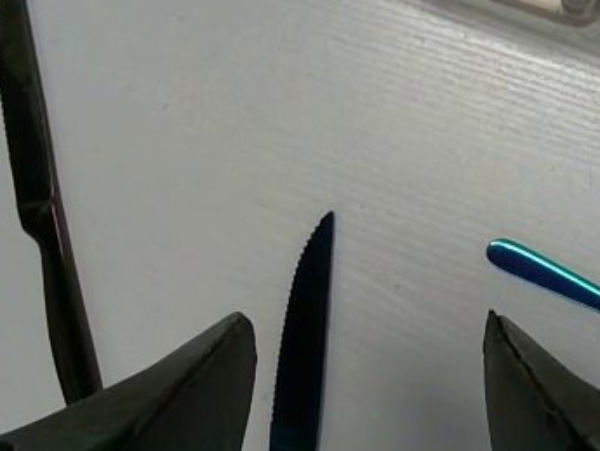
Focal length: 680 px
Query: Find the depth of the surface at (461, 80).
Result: about 24.5 centimeters
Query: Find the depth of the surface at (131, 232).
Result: about 29.3 centimeters
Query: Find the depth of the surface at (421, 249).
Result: about 25.3 centimeters
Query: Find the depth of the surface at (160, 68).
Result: about 28.4 centimeters
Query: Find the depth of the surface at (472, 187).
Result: about 24.6 centimeters
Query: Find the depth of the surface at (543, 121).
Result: about 23.6 centimeters
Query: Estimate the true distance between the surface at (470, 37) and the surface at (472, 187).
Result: about 5.4 centimeters
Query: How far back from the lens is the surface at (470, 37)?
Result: about 24.3 centimeters
